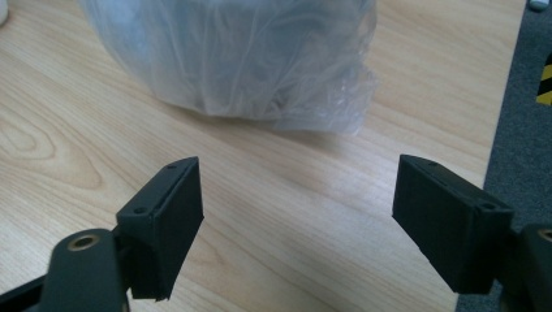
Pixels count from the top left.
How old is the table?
Can't tell from the photo.
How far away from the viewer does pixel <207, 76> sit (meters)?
~0.126 metres.
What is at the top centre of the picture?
It is a translucent plastic bag.
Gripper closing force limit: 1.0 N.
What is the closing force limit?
The closing force limit is 1.0 N.
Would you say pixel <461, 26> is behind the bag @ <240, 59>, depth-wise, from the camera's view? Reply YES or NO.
YES.
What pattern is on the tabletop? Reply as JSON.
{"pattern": "wood grain"}
